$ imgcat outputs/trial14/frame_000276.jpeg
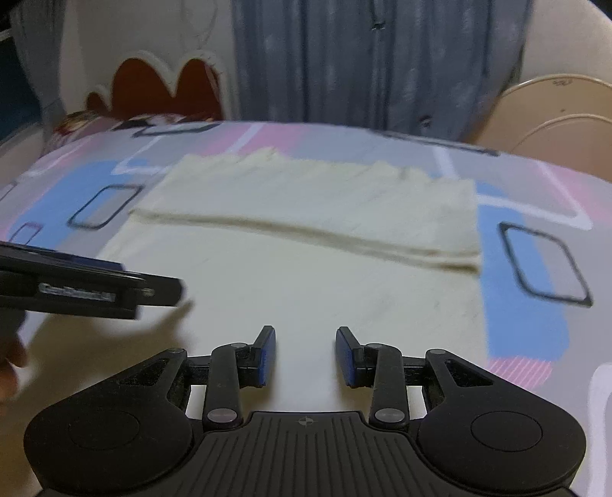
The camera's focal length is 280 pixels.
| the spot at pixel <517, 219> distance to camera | 26.3 cm |
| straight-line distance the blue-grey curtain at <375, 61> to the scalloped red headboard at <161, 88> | 123.3 cm |
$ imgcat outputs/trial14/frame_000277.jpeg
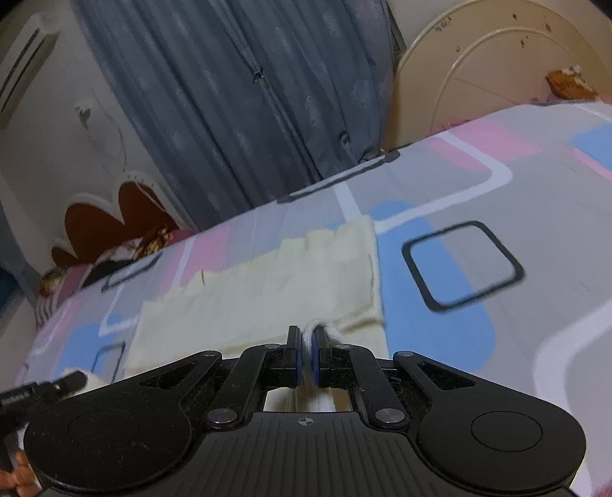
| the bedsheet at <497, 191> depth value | 29.3 cm |
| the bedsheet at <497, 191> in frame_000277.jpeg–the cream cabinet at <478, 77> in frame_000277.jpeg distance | 122.5 cm |
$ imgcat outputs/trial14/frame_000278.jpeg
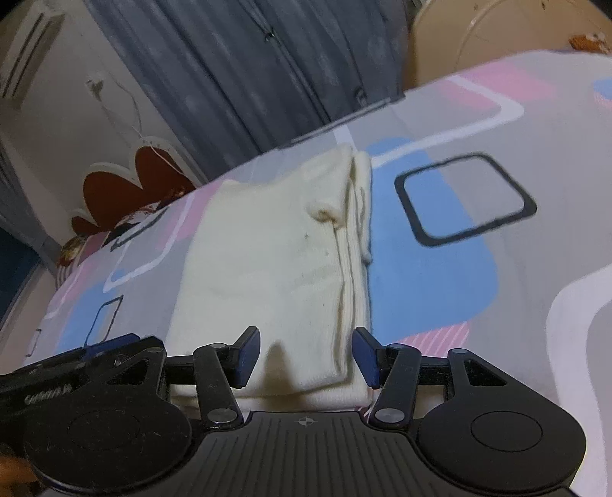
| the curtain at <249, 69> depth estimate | 105.6 cm |
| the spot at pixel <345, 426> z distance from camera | 5.6 cm |
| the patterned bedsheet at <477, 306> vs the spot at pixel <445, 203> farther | the spot at pixel <445, 203> |
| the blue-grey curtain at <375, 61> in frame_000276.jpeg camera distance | 98.6 cm |
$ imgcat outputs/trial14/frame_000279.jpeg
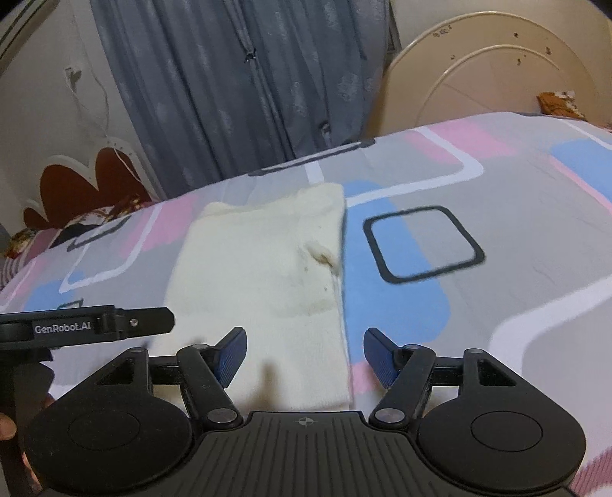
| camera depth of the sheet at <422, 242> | 26.8 cm |
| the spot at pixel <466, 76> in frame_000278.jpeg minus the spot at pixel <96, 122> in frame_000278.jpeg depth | -92.5 cm |
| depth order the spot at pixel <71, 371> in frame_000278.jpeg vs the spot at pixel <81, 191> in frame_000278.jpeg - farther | the spot at pixel <81, 191> in frame_000278.jpeg |
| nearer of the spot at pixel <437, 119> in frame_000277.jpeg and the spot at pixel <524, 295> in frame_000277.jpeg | the spot at pixel <524, 295> in frame_000277.jpeg |
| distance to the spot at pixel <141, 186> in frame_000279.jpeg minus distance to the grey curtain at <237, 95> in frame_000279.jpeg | 25.2 cm |
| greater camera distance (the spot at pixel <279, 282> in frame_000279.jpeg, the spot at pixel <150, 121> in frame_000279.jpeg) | the spot at pixel <150, 121> in frame_000279.jpeg |
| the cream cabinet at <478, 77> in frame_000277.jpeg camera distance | 97.0 cm |
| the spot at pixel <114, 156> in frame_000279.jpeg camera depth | 125.7 cm |
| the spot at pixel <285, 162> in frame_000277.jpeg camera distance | 132.3 cm |
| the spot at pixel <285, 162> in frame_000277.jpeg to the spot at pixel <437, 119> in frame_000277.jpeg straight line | 78.4 cm |
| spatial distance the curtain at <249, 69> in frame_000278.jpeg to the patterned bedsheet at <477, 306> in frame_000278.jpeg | 133.5 cm |
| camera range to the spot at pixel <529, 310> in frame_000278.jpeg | 12.4 cm |
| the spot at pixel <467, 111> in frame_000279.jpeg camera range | 112.7 cm |
